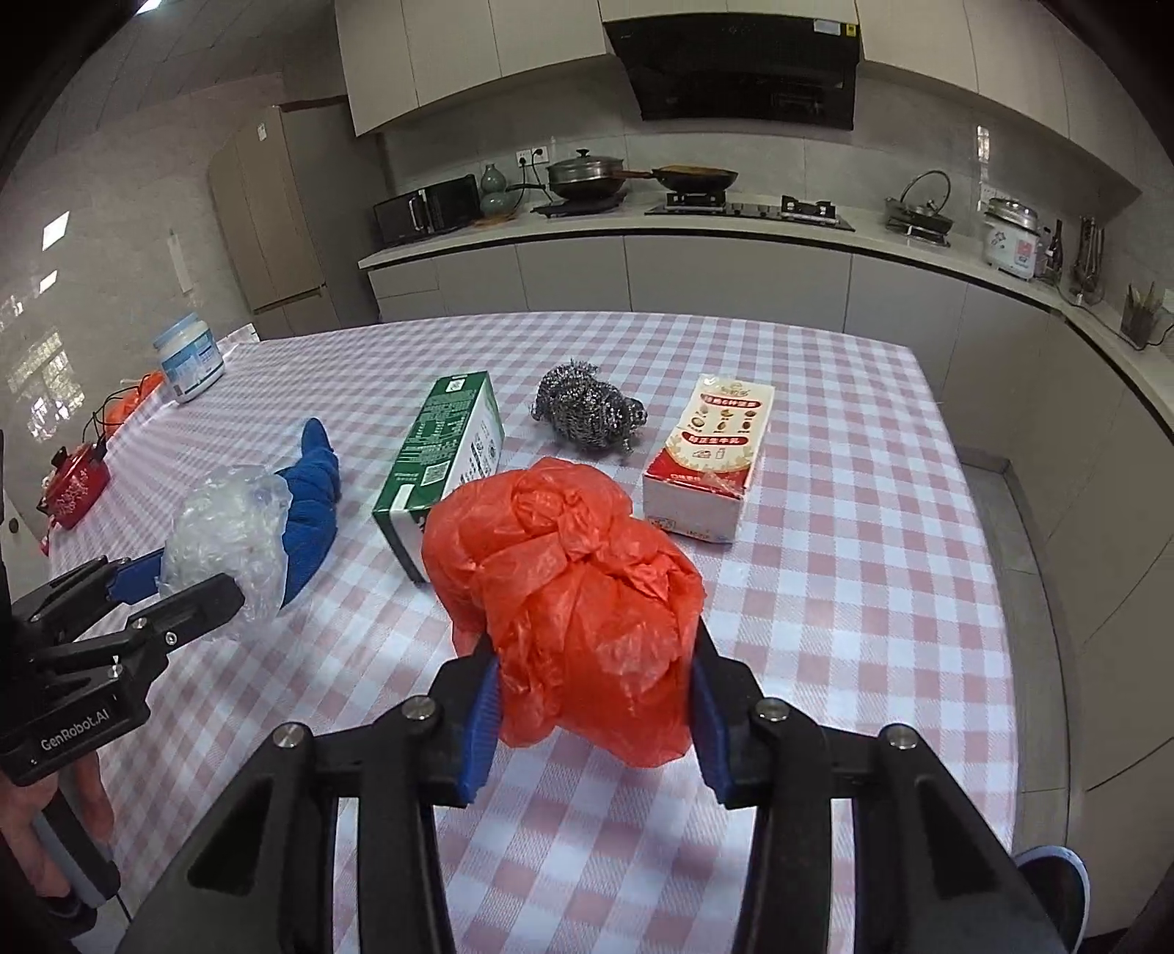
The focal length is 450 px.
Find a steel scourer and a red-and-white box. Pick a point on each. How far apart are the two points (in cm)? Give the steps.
Steel scourer: at (588, 412), depth ≈ 26.8 cm
Red-and-white box: at (709, 456), depth ≈ 22.0 cm
Offset in the image plane ≈ 6.9 cm
Depth offset = 26.8 - 22.0 = 4.8 cm
Distance = √(offset in the image plane² + depth offset²) = √(6.9² + 4.8²) = 8.4 cm
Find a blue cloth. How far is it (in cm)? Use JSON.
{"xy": [312, 500], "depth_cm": 24.8}
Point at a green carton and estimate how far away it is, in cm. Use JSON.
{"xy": [448, 456], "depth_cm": 21.7}
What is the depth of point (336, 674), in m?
0.189
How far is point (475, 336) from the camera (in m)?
0.473
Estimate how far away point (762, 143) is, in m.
1.292
